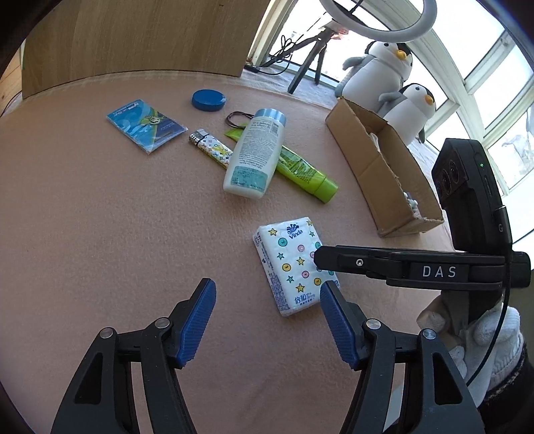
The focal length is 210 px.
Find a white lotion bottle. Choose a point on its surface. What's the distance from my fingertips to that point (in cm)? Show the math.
Where the fingertips would meet: at (268, 281), depth: about 13.1 cm
White lotion bottle: at (255, 154), depth: about 18.6 cm
Forward = object depth - fingertip depth = 18.6 - 13.1 = 5.5 cm
Right of the fingertips: about -1.2 cm
Down from the fingertips: about -10.5 cm
Distance = sqrt(forward^2 + right^2 + down^2) = sqrt(5.5^2 + (-1.2)^2 + (-10.5)^2) = 11.9 cm
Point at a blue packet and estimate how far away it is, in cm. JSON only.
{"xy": [145, 125], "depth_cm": 18.8}
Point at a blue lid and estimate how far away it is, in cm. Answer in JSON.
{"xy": [209, 99], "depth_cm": 24.1}
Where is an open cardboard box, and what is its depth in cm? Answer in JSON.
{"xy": [384, 167], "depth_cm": 24.1}
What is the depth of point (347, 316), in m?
0.08
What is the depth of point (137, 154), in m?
0.18
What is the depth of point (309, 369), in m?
0.15
